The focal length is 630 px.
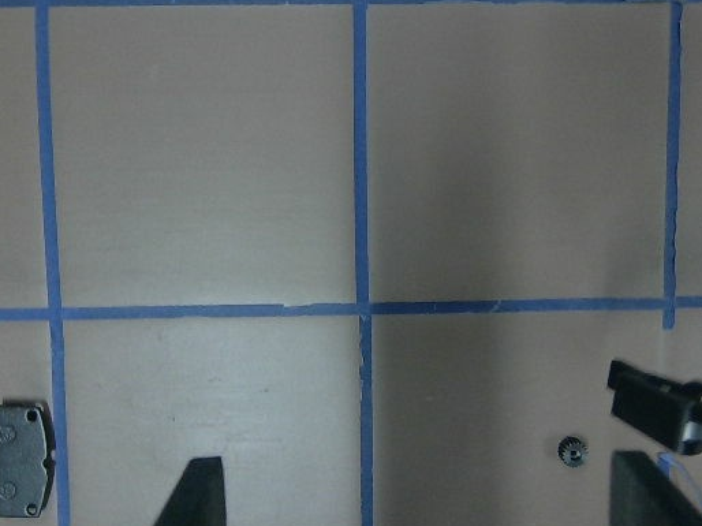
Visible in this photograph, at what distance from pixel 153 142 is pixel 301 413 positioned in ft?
0.79

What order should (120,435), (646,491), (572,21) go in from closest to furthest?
(646,491)
(572,21)
(120,435)

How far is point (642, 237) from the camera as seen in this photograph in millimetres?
495

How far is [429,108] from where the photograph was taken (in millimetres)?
484

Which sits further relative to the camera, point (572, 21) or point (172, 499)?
point (572, 21)

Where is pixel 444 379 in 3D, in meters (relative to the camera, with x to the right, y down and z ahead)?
(0.074, 0.092, 0.506)

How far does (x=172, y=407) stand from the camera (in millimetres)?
507

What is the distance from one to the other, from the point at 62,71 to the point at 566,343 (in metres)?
0.44

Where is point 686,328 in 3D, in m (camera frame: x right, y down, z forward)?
(0.268, 0.052, 0.502)

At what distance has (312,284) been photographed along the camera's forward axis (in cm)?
49.8

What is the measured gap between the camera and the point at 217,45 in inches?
18.86

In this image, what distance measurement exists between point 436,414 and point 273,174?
229 millimetres

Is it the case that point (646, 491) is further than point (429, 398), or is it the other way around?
point (429, 398)

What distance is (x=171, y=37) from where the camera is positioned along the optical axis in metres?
0.48

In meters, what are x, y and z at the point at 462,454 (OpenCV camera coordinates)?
(0.089, 0.153, 0.512)

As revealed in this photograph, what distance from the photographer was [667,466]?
0.51 meters

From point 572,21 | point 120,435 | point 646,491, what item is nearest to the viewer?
point 646,491

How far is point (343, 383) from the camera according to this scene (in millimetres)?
506

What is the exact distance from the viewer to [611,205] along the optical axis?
492mm

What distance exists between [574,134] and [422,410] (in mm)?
248

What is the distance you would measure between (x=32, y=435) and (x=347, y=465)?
0.808ft

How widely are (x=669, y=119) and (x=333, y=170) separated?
10.43 inches
